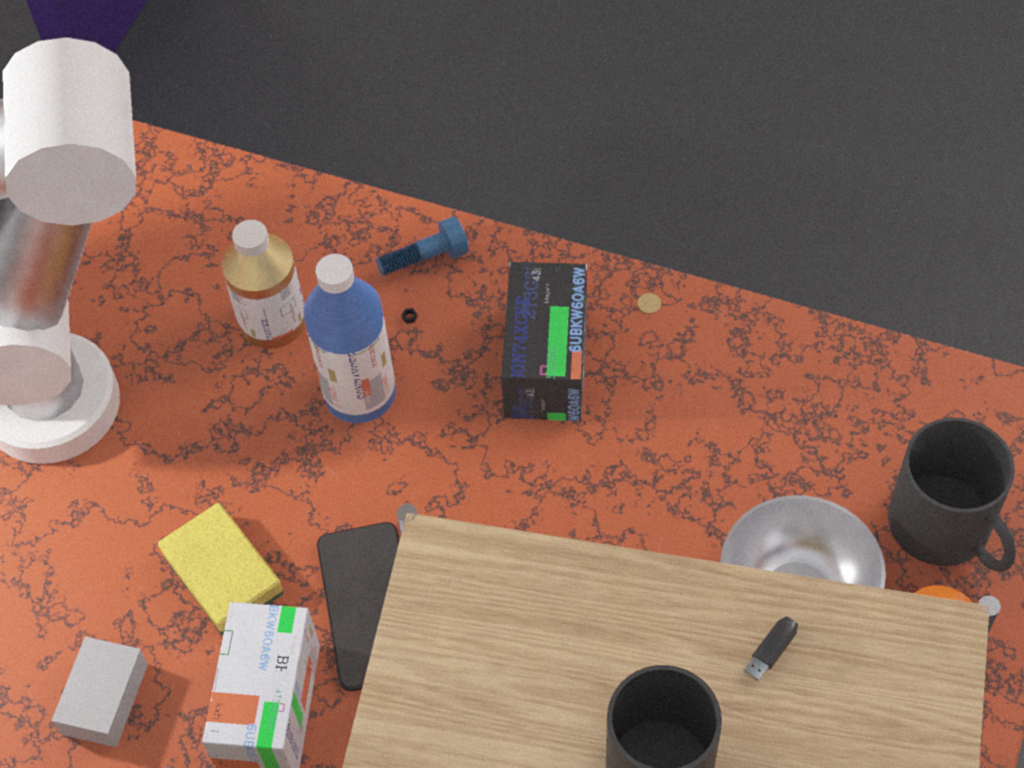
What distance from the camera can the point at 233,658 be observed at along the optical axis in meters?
1.414

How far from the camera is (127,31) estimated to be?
2716mm

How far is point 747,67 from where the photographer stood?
2640 millimetres

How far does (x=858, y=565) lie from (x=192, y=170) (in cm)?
75.3

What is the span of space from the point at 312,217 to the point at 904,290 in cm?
100.1

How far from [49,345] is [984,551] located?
2.590 feet

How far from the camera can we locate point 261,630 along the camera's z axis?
142.6cm

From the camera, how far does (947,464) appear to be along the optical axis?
1.539 metres

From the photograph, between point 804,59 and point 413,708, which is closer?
point 413,708

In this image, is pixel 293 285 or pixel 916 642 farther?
pixel 293 285

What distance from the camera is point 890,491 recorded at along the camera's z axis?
155.6cm

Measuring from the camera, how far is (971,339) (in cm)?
238.1

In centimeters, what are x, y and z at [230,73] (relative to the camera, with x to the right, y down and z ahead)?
(-41.8, -46.1, 267.0)

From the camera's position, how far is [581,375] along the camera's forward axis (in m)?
1.546

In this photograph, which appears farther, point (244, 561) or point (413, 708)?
point (244, 561)

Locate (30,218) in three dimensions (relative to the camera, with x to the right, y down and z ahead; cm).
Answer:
(-36.3, -12.5, 135.4)

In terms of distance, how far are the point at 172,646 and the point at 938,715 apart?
655mm
